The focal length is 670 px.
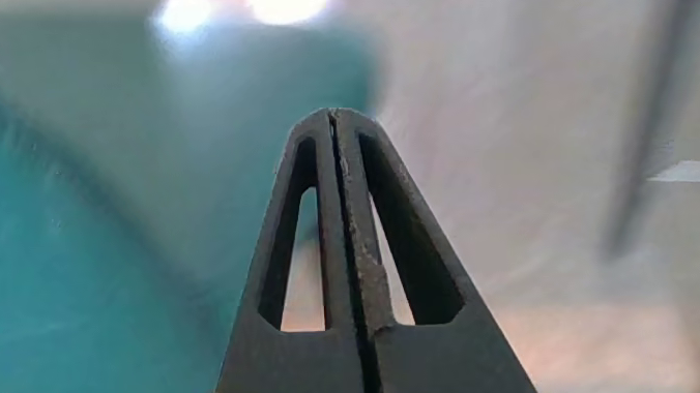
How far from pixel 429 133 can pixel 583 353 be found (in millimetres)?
605

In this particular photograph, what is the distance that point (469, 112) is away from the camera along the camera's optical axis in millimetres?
1521

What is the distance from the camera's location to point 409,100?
1571mm

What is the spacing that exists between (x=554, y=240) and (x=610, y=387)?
29.5cm

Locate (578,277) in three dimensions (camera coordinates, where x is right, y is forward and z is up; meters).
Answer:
(0.366, 1.132, -0.130)

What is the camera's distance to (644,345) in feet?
3.350

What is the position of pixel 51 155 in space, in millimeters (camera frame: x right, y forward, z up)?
(-94, 201, 13)

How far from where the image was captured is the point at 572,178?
1330mm

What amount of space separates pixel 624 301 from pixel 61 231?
1027mm

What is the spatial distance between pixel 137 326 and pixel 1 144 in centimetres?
11.3

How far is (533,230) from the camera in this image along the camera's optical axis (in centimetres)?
122.4

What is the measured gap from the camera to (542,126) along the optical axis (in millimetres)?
1465

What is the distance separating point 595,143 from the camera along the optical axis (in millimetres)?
1415

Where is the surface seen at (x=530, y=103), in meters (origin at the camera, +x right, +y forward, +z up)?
(0.398, 1.521, 0.208)

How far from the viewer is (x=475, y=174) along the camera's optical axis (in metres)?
1.353

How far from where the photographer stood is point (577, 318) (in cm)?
106.6

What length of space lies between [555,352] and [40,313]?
0.906 metres

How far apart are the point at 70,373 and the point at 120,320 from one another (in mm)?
30
